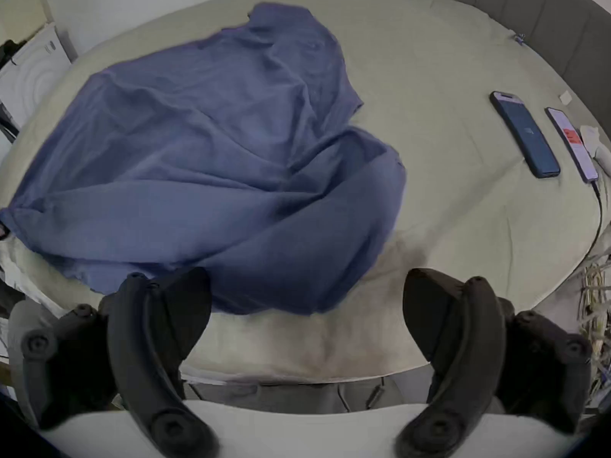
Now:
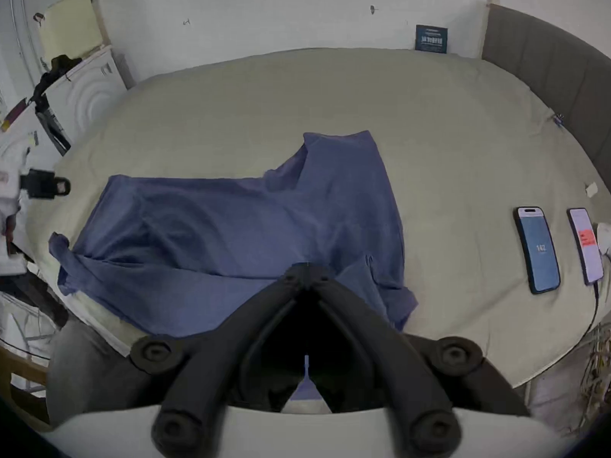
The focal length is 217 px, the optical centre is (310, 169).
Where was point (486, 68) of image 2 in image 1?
[443, 0]
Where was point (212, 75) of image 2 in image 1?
[155, 25]
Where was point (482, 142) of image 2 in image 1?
[443, 40]
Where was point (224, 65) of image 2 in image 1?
[168, 16]
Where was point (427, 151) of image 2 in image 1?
[384, 42]
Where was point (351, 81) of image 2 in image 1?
[300, 3]
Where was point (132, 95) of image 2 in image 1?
[77, 65]
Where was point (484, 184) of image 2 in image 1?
[452, 69]
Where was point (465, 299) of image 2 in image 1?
[465, 170]
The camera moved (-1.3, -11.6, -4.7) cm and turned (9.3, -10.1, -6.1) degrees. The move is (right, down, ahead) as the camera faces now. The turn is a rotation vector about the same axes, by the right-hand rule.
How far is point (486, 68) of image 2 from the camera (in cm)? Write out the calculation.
Match in image 1: (443, 0)
Lens distortion: too large to triangulate
Depth ~ 64.3 cm
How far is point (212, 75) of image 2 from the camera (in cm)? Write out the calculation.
Match in image 1: (155, 25)
Lens distortion: too large to triangulate
Depth ~ 84.7 cm
